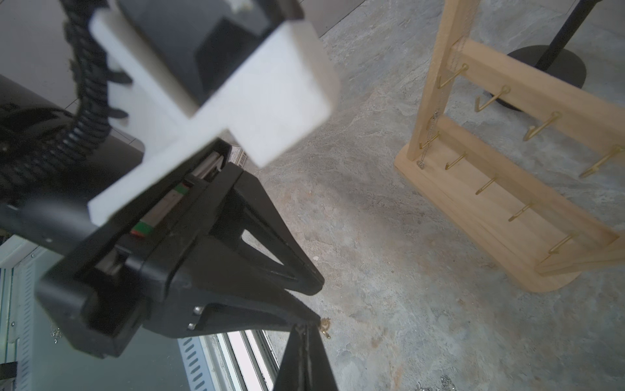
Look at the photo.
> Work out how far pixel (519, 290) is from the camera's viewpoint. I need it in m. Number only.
0.277
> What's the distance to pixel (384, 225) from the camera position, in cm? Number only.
35.2
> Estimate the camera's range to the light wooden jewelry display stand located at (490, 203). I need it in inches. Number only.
12.0
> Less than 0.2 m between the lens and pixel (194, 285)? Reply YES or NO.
YES.
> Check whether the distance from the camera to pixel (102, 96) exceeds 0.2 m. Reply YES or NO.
NO.
